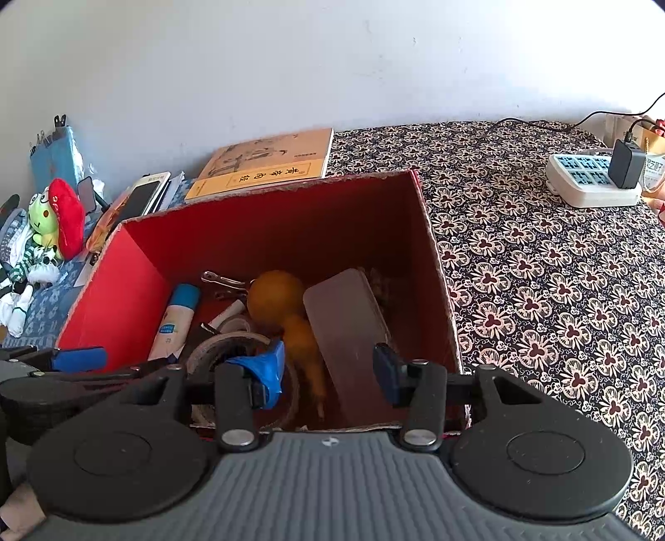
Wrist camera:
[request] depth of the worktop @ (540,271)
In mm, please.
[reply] 283
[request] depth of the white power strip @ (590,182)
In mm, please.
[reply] 304
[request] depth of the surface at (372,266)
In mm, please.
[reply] 297
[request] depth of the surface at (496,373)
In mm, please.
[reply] 76
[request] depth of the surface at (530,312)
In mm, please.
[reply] 258
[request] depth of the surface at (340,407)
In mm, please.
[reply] 221
